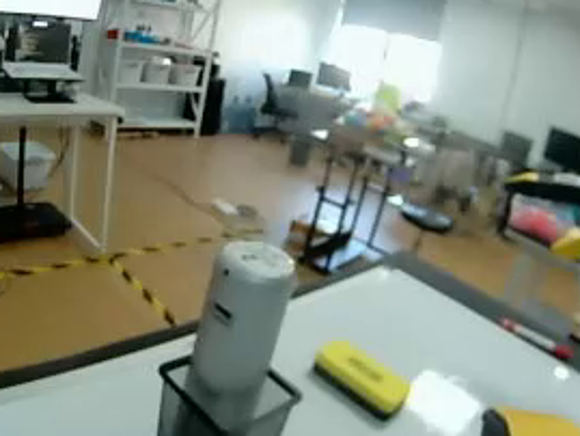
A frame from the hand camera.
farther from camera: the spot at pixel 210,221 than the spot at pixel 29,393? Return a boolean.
true
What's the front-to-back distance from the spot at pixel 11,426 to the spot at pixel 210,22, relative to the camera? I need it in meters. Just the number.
4.67
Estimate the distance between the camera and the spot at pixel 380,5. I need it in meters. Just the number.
5.25
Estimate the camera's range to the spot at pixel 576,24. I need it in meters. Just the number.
3.96
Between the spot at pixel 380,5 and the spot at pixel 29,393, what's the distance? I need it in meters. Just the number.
5.84
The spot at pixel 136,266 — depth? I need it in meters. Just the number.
2.16
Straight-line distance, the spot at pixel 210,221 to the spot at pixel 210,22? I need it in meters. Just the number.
3.12
